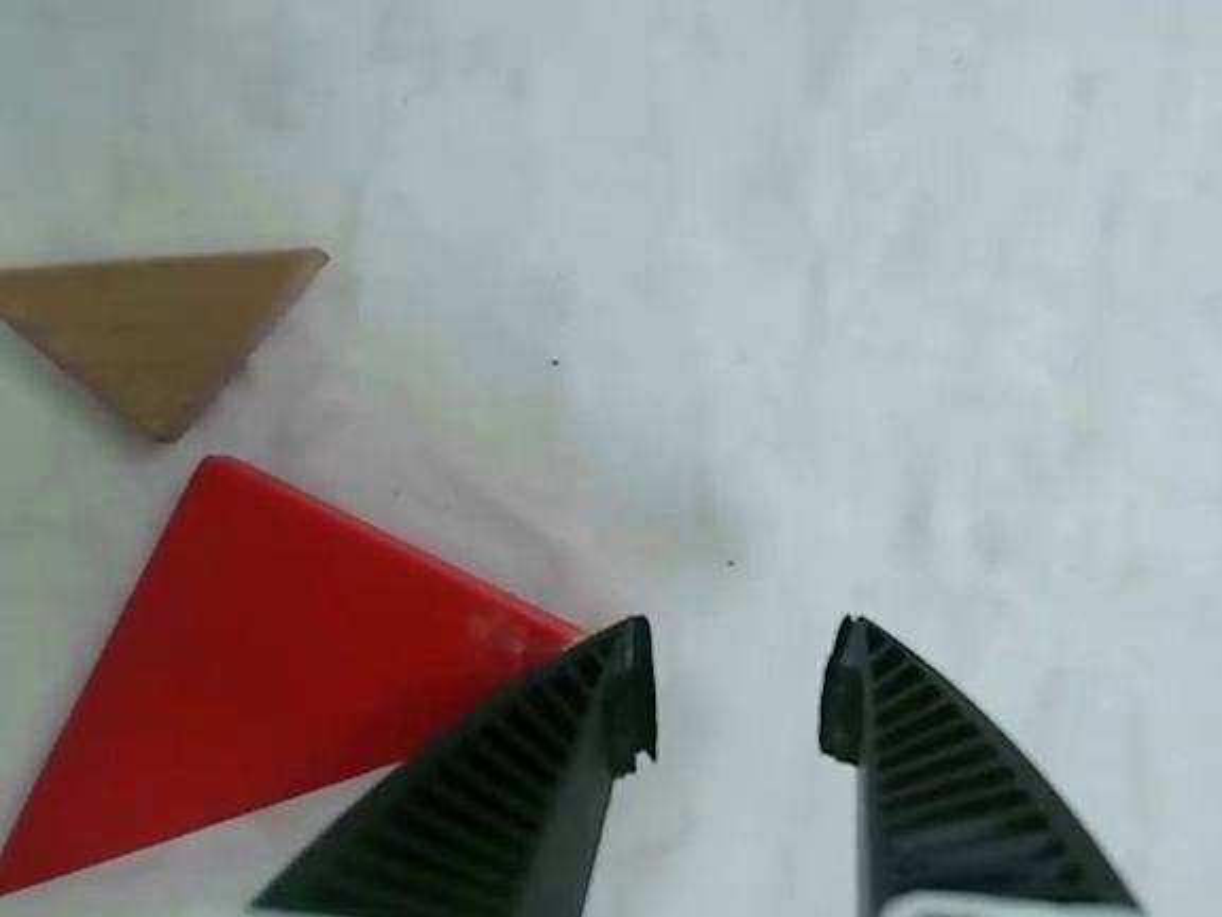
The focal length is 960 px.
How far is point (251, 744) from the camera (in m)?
0.14
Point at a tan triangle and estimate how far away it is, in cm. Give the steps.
Position in the image: (158, 317)
Endpoints: (162, 258), (173, 440)
Size in pixels = √((173 − 162)² + (440 − 258)²) = 182 px
Actual size ≈ 2.7 cm
Distance = focal length × actual size ÷ size in pixels = 960 × 2.7 ÷ 182 = 14.2 cm
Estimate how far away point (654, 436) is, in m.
0.15
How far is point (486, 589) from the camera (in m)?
0.15
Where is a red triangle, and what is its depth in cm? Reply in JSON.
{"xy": [278, 637], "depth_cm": 14.3}
